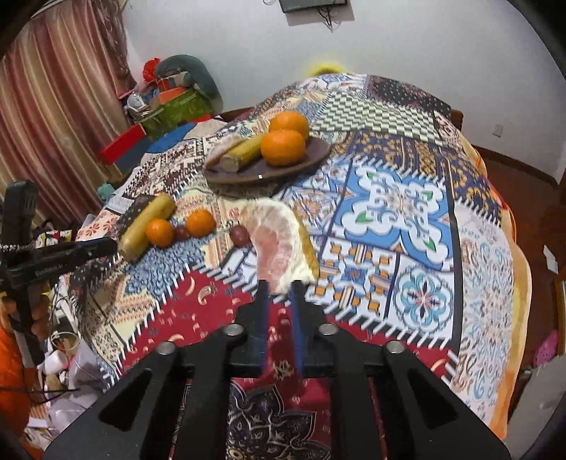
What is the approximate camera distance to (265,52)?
1104mm

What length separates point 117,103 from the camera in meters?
1.248

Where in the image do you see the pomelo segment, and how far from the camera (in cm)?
(274, 237), 19.1 cm

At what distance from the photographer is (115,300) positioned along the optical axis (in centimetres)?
19.1

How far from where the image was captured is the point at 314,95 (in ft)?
1.499

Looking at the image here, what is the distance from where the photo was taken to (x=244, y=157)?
0.997 ft

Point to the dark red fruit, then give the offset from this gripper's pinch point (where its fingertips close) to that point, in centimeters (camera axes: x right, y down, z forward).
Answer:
(239, 234), offset (-3.7, -3.7, 8.2)

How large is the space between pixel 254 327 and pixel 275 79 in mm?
1634

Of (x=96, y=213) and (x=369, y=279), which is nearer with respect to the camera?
(x=369, y=279)

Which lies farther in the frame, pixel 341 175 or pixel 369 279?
pixel 341 175

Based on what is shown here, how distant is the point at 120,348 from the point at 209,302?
0.105 metres

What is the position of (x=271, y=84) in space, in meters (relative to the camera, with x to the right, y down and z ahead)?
(-0.034, -1.080, 1.300)

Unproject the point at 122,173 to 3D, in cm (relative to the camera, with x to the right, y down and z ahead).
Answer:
(-82.5, -33.2, 93.1)

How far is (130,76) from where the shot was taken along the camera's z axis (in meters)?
1.307

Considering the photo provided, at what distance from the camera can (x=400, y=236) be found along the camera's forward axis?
0.592 ft

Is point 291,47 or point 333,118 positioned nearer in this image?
point 333,118

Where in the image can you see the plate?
(269, 170)

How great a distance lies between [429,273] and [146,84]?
2190mm

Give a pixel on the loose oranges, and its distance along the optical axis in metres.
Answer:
[160,232], 0.230 metres

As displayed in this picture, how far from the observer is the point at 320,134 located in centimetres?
36.6

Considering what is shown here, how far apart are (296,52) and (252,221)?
1439 millimetres
